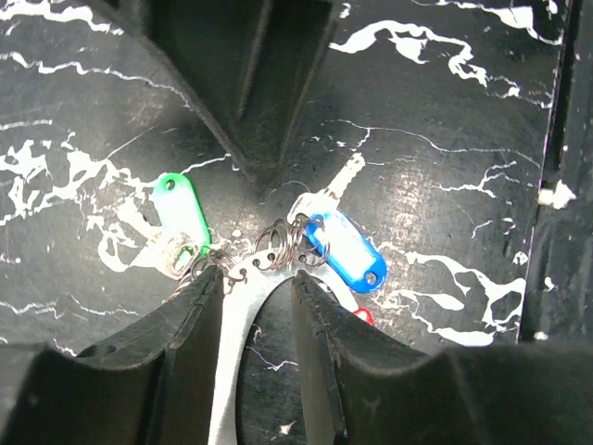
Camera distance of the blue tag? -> 200 mm.
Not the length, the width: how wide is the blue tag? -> 21 mm.
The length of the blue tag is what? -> 48 mm.
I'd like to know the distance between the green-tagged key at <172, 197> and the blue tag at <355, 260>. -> 100 mm.
